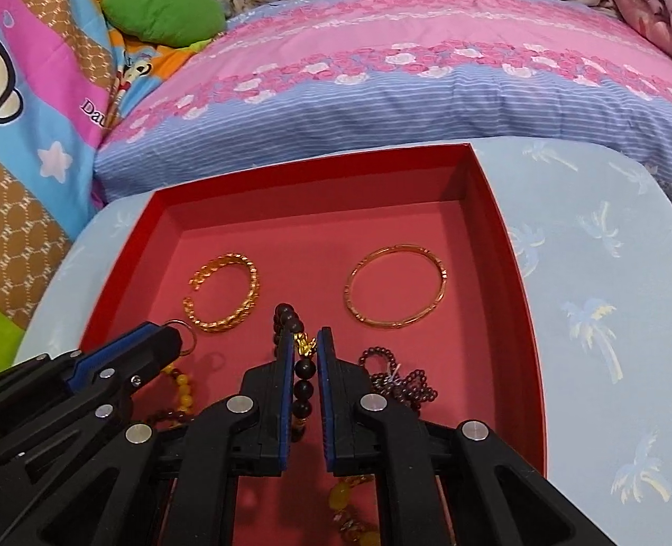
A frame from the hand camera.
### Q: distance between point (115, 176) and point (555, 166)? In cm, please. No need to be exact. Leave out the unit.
52

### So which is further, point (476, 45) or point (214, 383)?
point (476, 45)

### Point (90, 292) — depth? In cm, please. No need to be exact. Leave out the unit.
26

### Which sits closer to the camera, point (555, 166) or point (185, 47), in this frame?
point (555, 166)

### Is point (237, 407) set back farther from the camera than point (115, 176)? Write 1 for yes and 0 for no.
0

